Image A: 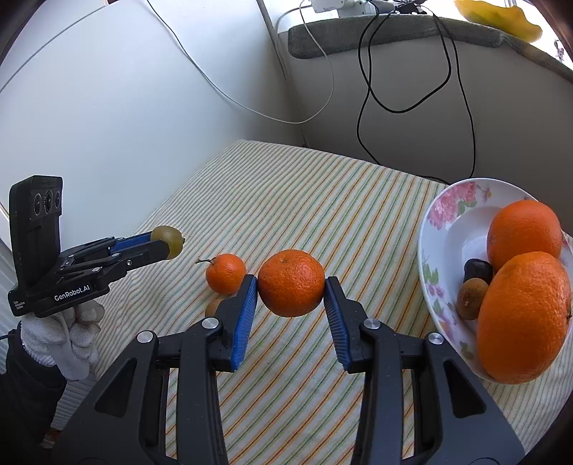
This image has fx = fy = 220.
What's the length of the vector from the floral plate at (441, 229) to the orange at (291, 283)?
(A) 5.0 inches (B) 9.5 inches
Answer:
(A) 5.0 inches
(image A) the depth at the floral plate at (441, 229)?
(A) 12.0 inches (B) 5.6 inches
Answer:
(B) 5.6 inches
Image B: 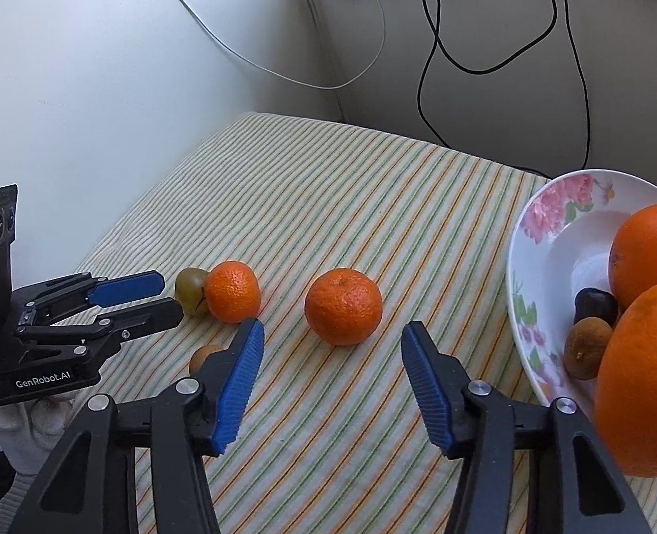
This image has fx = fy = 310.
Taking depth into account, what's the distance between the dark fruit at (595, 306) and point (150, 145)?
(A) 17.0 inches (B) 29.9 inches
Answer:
(A) 17.0 inches
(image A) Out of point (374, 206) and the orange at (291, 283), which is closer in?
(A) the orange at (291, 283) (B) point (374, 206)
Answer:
(A) the orange at (291, 283)
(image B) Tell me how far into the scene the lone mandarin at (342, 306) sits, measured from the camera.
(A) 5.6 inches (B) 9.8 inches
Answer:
(A) 5.6 inches
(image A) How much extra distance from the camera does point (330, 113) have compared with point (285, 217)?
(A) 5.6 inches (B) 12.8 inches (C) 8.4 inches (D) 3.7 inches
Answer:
(C) 8.4 inches
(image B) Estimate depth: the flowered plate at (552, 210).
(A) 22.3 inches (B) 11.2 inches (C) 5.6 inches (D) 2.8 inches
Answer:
(C) 5.6 inches
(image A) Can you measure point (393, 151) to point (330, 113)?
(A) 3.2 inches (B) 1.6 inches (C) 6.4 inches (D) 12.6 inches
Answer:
(C) 6.4 inches
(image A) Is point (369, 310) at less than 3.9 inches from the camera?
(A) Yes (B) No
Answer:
(B) No
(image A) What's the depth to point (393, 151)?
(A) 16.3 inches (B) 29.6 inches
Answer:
(A) 16.3 inches
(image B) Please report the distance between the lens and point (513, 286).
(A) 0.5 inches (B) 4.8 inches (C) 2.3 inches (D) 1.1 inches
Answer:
(B) 4.8 inches
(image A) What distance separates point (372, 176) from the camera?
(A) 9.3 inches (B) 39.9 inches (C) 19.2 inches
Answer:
(A) 9.3 inches
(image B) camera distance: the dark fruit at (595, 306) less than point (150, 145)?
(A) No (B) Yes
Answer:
(B) Yes
